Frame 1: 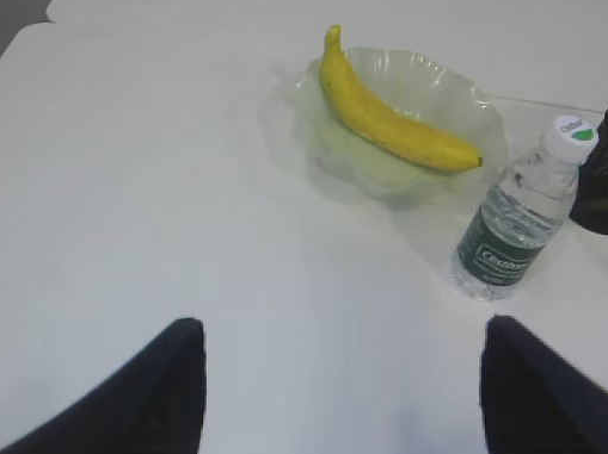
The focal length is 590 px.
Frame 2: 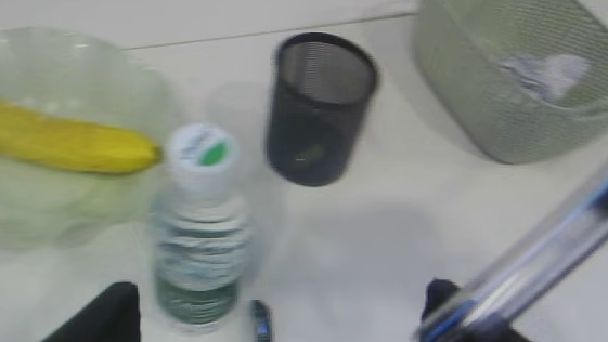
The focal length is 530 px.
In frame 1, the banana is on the right.
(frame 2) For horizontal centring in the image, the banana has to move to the right.
